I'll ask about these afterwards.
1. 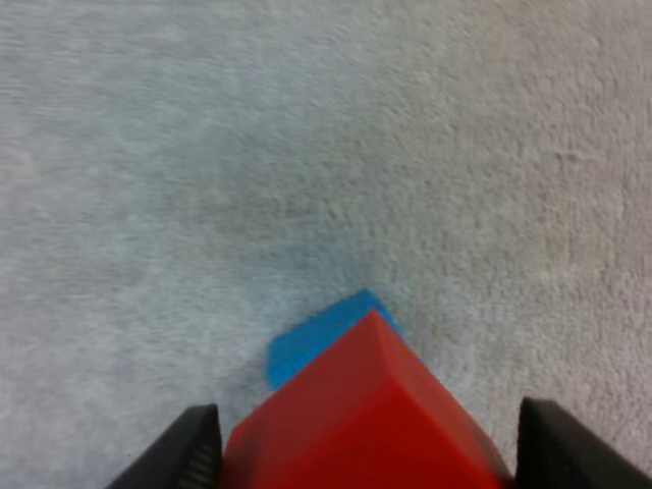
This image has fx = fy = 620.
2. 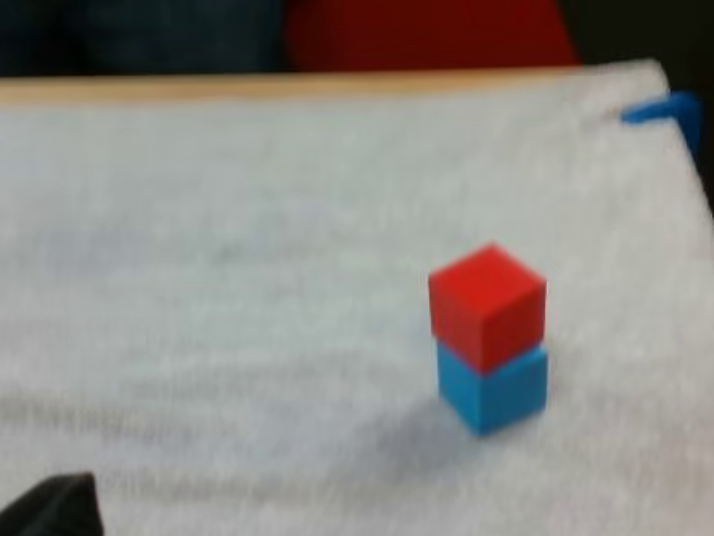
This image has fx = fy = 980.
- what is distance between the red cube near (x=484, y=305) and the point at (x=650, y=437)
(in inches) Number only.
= 4.3
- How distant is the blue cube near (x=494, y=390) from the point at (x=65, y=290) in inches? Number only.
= 10.7
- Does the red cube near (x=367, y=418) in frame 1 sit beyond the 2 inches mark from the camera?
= yes
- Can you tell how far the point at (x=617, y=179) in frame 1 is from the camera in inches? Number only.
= 8.8
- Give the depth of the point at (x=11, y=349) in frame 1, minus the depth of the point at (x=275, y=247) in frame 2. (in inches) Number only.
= -15.6
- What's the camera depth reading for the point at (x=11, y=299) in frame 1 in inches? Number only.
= 8.0
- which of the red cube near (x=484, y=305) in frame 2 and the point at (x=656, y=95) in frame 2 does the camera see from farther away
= point at (x=656, y=95) in frame 2
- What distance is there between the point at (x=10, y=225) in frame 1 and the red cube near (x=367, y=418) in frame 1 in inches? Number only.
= 6.0
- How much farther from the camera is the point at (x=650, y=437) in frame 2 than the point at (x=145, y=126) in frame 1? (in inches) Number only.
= 10.3
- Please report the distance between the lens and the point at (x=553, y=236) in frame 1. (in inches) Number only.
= 8.8
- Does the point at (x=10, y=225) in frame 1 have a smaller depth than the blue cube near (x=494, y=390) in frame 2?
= yes
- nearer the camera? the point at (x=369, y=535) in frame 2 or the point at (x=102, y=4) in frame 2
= point at (x=369, y=535) in frame 2
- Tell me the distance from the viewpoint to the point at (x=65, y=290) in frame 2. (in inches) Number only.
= 22.9
